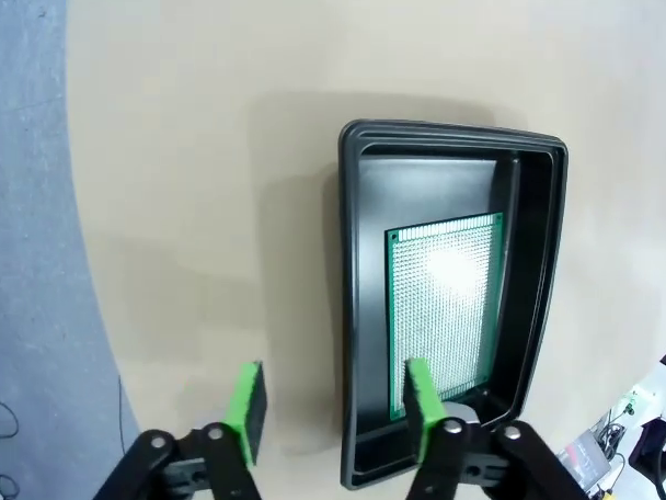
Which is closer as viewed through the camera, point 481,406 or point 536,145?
point 536,145

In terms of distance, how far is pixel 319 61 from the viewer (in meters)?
0.16

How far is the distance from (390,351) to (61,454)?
1376mm

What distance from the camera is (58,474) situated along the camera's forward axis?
0.98 meters

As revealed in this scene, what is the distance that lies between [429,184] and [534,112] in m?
0.10

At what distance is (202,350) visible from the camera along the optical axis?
16.9cm

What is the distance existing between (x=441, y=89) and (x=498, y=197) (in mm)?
74

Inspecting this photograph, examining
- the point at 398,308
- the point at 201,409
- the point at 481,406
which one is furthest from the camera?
the point at 481,406

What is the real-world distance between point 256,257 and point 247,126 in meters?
0.06

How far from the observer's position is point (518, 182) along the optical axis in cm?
21.7

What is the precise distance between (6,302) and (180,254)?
1.10 m

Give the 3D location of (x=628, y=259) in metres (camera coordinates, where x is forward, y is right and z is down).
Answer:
(0.320, 0.299, 0.008)

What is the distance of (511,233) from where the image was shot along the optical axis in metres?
0.23

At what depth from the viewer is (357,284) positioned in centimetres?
15.6

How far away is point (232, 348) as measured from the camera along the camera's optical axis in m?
0.17

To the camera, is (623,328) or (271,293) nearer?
(271,293)

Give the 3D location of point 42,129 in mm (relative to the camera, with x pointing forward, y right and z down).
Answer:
(783, -747, -312)

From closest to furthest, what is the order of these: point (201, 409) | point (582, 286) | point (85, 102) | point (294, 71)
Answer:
point (85, 102), point (294, 71), point (201, 409), point (582, 286)

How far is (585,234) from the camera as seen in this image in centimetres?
27.1

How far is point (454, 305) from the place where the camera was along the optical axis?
0.730 feet

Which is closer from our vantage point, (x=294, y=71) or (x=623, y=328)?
(x=294, y=71)

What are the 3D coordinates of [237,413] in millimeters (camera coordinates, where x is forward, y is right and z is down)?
(110, -29, 49)

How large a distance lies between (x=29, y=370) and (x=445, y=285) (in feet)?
4.04
